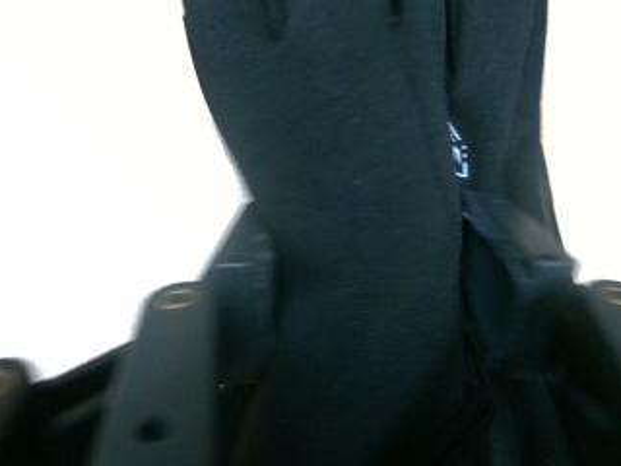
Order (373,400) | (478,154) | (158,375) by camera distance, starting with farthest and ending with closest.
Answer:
(478,154) → (373,400) → (158,375)

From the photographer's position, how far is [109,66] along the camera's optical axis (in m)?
0.140

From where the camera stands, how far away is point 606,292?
0.071m

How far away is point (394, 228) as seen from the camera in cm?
10.8

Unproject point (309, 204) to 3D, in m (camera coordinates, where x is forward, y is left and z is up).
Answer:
(0.110, 0.000, 0.007)

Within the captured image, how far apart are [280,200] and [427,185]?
39mm

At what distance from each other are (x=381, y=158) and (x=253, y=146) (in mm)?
35

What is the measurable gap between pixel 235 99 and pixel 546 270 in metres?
0.088

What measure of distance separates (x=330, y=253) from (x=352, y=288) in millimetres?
10

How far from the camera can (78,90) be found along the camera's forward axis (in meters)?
0.137

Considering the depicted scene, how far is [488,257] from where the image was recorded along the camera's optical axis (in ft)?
0.298

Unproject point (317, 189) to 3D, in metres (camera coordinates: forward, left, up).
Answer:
(0.110, -0.002, 0.011)

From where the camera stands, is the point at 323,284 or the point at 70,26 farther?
the point at 70,26

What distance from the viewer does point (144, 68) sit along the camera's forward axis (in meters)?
0.140

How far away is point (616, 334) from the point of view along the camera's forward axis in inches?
2.43

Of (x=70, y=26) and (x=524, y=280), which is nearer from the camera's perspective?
(x=524, y=280)

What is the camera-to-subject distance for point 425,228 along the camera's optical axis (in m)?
0.108
